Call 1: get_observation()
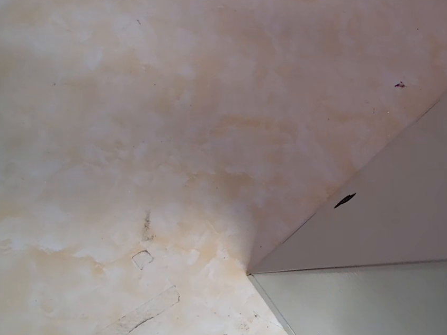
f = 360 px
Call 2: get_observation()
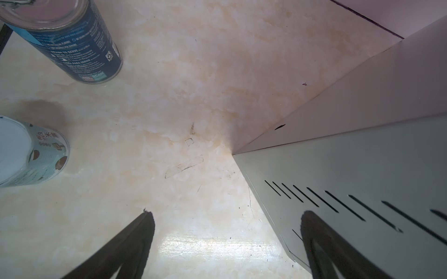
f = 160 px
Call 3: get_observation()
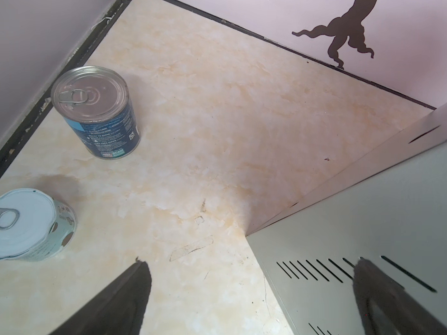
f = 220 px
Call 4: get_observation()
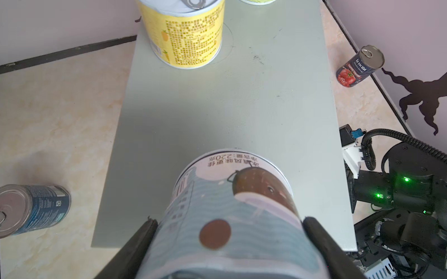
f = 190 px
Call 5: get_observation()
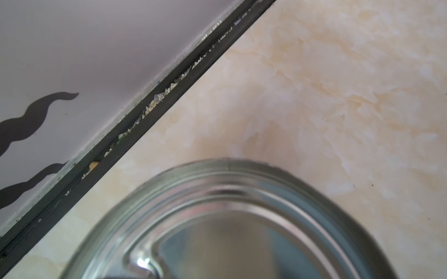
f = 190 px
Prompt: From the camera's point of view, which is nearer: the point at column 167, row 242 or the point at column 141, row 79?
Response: The point at column 167, row 242.

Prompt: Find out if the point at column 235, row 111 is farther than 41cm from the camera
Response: No.

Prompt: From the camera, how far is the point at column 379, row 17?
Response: 20.3cm.

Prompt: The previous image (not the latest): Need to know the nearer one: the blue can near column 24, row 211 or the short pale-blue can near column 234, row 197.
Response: The short pale-blue can.

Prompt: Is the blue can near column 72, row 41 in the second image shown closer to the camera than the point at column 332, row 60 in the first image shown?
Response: Yes.

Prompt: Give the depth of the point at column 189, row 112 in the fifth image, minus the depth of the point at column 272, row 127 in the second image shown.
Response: -14.7cm.

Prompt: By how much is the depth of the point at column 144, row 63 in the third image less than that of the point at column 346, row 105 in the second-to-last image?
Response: 12.3cm.

